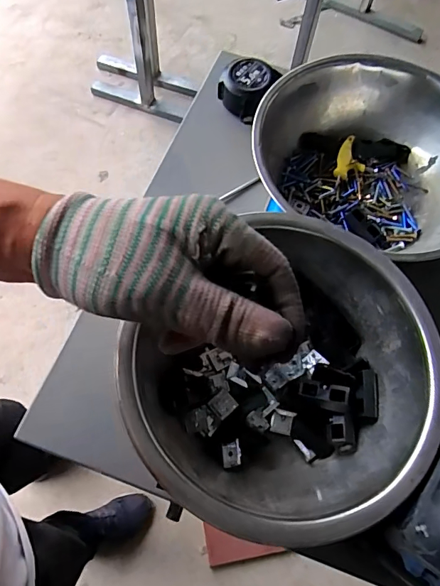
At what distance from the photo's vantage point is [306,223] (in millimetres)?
344

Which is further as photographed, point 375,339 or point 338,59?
point 338,59

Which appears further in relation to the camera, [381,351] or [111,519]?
[111,519]

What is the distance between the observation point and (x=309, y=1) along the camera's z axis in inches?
46.70

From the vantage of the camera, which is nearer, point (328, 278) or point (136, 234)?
point (136, 234)

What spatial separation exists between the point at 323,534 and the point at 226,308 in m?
0.16

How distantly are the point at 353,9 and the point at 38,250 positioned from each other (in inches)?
93.54

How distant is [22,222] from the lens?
0.21m

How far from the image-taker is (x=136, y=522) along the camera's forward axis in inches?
43.62

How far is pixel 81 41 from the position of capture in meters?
1.96

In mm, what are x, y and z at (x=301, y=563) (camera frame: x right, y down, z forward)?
(224, 751, 1164)

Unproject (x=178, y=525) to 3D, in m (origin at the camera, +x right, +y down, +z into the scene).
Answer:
(-0.113, 0.638, 1.150)

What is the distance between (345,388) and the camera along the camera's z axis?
35.1 centimetres

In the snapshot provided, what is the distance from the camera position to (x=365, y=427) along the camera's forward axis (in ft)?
1.14

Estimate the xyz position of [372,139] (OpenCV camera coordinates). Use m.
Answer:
(0.174, -0.175, 0.482)

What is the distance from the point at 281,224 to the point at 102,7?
214.7 cm

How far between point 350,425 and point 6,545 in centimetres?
34.8

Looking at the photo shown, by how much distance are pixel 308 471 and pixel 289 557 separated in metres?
1.03

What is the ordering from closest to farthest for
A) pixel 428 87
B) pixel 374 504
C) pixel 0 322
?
1. pixel 374 504
2. pixel 428 87
3. pixel 0 322

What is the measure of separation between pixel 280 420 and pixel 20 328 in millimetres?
1187

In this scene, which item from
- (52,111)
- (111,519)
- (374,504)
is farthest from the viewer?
(52,111)

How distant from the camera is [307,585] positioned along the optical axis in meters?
1.14

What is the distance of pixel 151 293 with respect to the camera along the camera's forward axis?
0.19m
